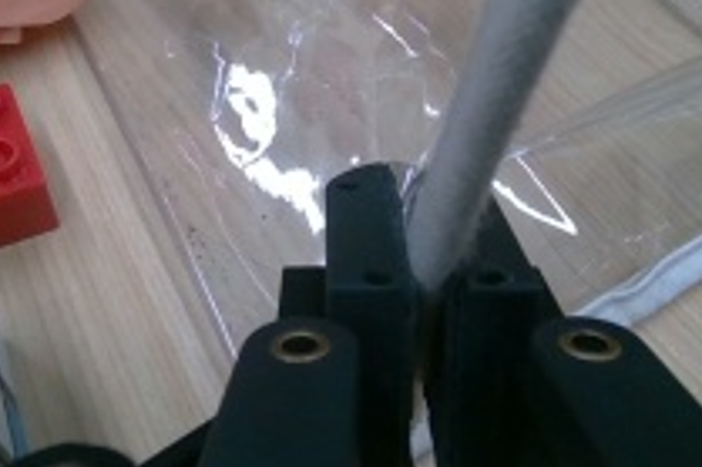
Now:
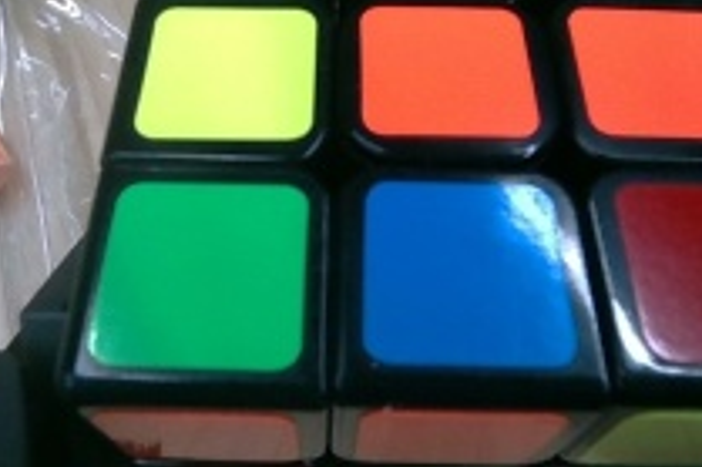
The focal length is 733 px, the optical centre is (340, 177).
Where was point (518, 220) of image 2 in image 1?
out of view
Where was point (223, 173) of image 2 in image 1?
out of view
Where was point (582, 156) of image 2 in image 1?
moved
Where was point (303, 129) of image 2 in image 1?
out of view
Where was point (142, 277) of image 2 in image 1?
out of view
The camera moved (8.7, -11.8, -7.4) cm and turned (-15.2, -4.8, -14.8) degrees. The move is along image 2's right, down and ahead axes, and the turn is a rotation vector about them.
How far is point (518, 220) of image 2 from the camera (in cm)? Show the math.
Same point in image 1: out of view, so can't triangulate
Depth ≈ 6.7 cm
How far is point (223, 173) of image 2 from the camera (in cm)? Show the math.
Same point in image 1: out of view, so can't triangulate
Depth ≈ 6.9 cm
